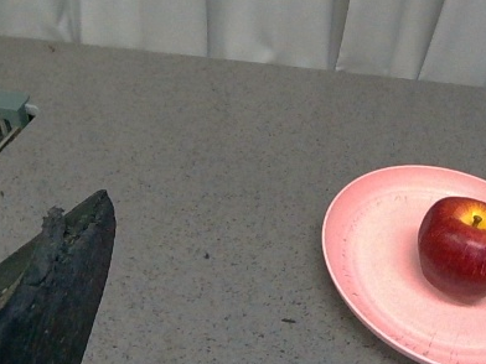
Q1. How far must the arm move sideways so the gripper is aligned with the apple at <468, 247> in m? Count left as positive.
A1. -0.143

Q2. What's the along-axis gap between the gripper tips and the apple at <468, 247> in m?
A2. 0.201

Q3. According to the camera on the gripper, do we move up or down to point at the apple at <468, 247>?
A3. down

